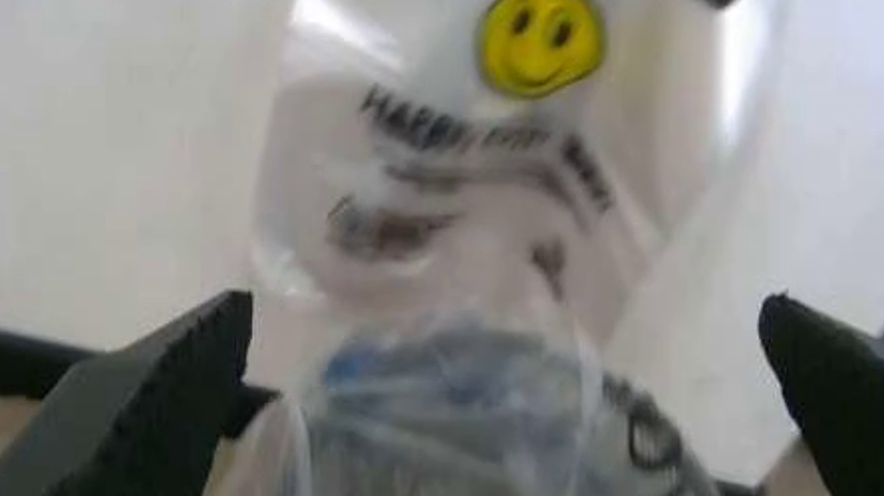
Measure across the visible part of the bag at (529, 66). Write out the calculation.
Physical size ≈ 27.5 cm
Endpoints: (287, 39), (755, 92)
Size in pixels = √((755 − 287)² + (92 − 39)²) = 471 px
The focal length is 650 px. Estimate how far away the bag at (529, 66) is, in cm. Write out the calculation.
Depth = focal length × physical size / size in pixels = 650 × 27.5 / 471 = 38.0 cm
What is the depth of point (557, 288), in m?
0.504
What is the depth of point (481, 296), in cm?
53.4
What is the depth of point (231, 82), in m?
0.417
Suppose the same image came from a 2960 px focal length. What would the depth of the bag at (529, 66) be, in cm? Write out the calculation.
Depth = focal length × physical size / size in pixels = 2960 × 27.5 / 471 = 172.8 cm
